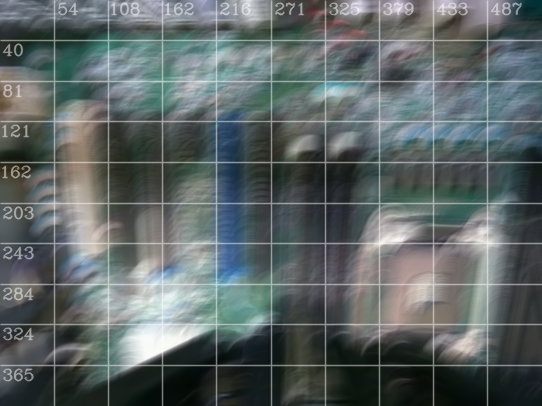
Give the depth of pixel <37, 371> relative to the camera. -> Around 212 millimetres.
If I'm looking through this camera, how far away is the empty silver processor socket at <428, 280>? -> That's 197 millimetres.
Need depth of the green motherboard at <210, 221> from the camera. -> The depth is 198 millimetres.
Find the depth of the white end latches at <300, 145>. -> Somewhere near 169 millimetres.
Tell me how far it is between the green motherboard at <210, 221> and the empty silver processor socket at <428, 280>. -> They're about 133 millimetres apart.
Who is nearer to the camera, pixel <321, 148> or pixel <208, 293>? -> Pixel <321, 148> is nearer the lens.
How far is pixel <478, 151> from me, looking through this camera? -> It's roughly 181 millimetres from the lens.
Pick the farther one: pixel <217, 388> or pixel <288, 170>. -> I think pixel <288, 170>.
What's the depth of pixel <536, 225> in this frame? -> Estimated at 185 millimetres.
